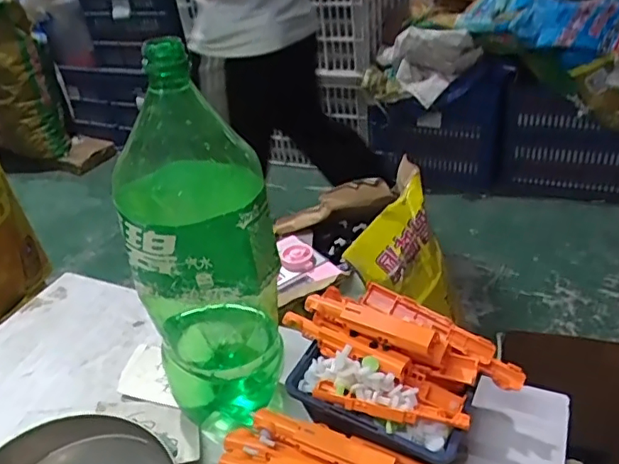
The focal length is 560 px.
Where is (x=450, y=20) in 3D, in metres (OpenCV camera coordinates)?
(0.331, -0.496, 1.326)

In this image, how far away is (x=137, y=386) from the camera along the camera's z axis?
1.789 ft

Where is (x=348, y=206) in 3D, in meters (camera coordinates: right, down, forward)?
(0.057, -0.037, 0.832)

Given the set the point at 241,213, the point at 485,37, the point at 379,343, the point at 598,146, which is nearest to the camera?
the point at 241,213

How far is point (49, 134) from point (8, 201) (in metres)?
1.209

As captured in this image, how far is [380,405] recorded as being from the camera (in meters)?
0.434

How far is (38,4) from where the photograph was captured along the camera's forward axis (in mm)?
1955

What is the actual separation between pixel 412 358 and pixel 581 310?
3.877ft

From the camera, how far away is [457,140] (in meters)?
1.723

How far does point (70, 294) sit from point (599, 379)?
36.96 inches

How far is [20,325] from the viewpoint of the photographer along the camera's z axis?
25.18 inches

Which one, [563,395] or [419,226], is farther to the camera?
[419,226]

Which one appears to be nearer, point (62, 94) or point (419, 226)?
point (419, 226)

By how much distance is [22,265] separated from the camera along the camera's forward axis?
113.7 centimetres

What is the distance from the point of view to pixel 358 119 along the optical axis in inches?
72.43

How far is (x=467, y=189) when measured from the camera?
78.66 inches

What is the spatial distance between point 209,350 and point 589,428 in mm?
934

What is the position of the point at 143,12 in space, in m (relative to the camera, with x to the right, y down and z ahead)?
(-0.554, -0.731, 1.880)

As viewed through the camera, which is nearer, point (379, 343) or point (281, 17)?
point (379, 343)

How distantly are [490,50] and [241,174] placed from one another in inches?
45.79

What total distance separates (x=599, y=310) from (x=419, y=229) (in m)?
1.016

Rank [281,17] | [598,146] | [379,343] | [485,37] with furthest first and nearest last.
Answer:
[598,146]
[485,37]
[281,17]
[379,343]

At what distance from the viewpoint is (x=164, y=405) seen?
52.0cm
